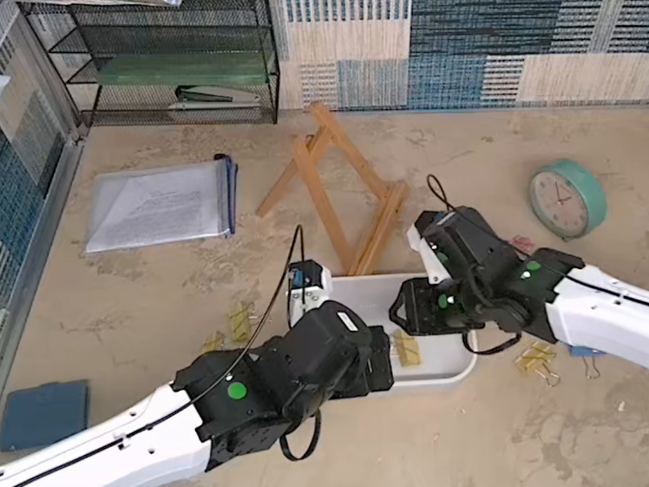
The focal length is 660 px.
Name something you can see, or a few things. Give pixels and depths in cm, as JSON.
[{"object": "black stapler on shelf", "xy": [188, 97], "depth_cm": 113.1}, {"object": "wooden easel stand", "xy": [305, 149], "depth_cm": 87.4}, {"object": "black mesh shelf rack", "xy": [121, 62], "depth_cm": 111.6}]
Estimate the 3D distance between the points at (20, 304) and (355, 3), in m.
0.720
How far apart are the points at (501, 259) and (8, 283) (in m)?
0.803
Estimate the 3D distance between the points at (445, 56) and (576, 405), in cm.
61.2
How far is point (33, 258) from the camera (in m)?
1.095
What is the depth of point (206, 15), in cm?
109.2
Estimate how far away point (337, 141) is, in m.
0.942
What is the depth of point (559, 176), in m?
0.978
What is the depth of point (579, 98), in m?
1.257
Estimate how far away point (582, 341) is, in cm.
59.5
